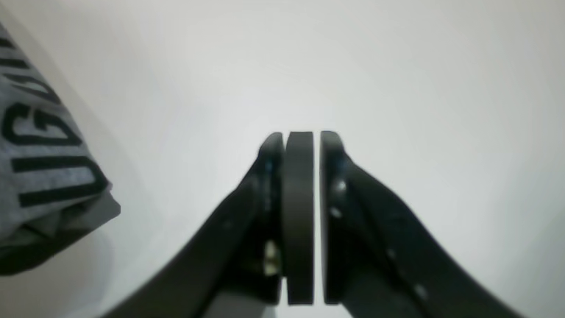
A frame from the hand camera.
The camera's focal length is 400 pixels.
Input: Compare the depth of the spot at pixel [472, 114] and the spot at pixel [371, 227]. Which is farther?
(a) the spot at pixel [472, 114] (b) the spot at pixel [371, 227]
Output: a
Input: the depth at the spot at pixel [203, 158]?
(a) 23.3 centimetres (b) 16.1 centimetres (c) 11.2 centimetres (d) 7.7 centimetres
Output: a
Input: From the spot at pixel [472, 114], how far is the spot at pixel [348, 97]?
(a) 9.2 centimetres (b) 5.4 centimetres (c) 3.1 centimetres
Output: a
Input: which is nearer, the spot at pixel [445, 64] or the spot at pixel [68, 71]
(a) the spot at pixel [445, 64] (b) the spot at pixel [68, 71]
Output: b
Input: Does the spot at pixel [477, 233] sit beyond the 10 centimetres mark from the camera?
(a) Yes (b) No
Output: a
